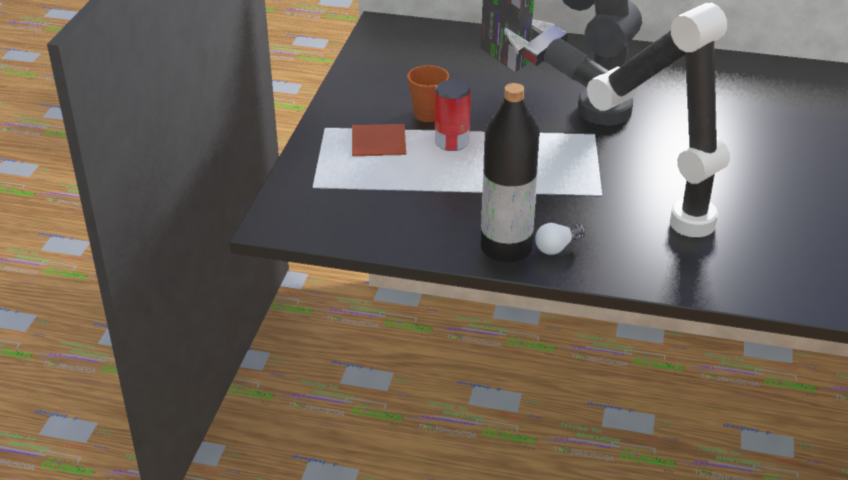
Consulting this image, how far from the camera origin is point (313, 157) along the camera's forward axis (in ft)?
7.488

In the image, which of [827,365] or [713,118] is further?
[827,365]

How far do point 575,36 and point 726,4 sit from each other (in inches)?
12.85

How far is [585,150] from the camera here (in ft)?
7.538

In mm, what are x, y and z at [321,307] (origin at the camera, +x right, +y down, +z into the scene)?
(-269, 177, 3185)

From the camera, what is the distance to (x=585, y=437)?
9.254 ft

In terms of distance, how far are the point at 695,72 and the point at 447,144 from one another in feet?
1.736

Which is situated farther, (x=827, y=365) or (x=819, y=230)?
(x=827, y=365)

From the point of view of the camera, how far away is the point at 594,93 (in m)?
2.159

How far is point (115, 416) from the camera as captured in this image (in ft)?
9.433

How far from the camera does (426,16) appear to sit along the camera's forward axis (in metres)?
2.724

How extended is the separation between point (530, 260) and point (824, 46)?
3.120 ft

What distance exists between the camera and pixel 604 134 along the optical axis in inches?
92.29

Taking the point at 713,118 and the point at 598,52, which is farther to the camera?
the point at 598,52

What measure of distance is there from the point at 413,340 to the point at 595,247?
1.095 m

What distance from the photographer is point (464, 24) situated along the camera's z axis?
2.700 metres

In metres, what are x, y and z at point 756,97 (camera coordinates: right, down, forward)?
(0.673, -0.288, 2.452)
